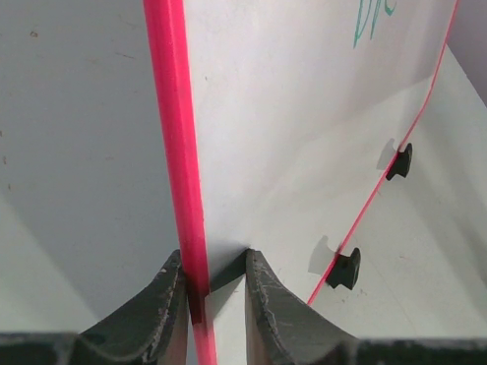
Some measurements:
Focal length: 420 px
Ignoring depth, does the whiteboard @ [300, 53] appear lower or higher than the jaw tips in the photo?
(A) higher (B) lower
(A)
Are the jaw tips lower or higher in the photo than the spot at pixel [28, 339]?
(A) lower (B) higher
(B)
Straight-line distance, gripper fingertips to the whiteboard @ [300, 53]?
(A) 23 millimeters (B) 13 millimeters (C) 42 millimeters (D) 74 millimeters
(D)
